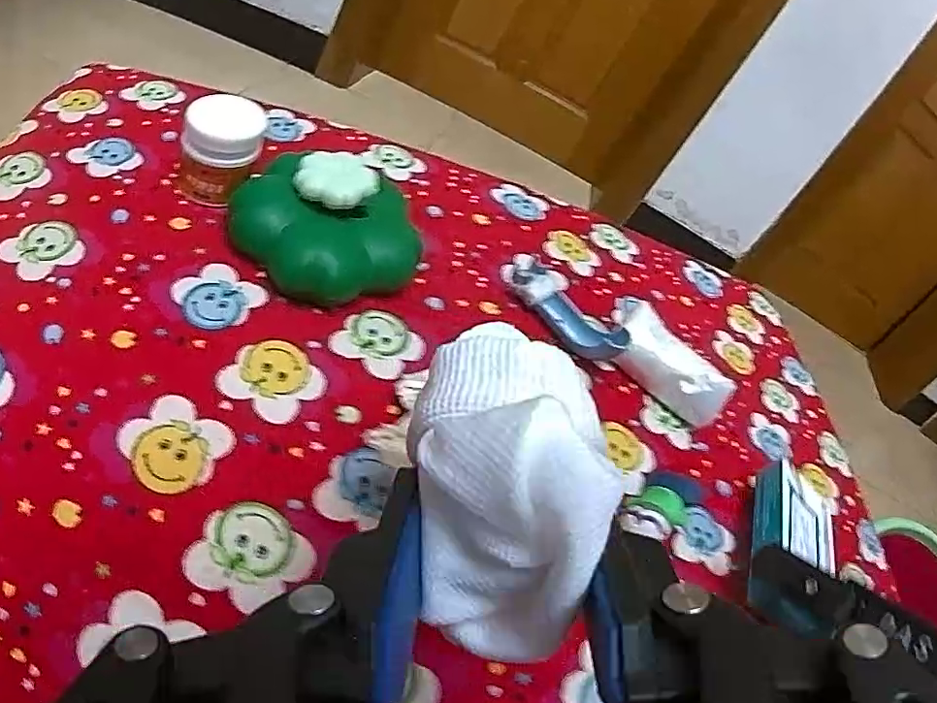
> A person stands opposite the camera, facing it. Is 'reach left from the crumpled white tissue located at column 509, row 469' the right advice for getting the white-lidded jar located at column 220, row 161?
no
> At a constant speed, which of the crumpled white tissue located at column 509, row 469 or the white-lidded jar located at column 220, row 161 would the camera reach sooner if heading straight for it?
the crumpled white tissue
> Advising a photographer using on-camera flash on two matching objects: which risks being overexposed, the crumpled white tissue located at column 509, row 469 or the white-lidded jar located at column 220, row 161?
the crumpled white tissue
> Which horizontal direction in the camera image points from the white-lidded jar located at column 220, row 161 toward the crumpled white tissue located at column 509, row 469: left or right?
right
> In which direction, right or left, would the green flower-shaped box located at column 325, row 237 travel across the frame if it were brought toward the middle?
right
